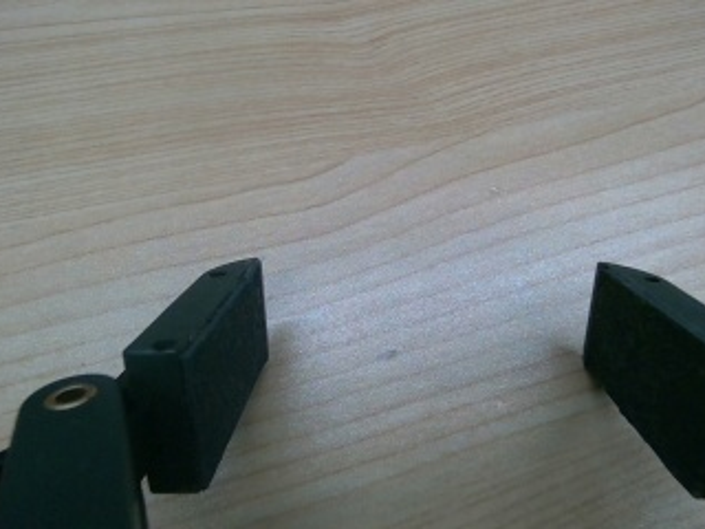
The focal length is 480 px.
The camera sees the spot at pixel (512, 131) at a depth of 14.1 cm.
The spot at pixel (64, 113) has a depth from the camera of 15.1 cm.
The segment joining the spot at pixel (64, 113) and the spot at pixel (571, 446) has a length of 16.8 cm.
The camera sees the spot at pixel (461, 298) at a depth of 11.9 cm.
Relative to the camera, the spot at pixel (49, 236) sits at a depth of 13.1 cm.
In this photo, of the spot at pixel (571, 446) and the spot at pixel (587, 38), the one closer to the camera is the spot at pixel (571, 446).
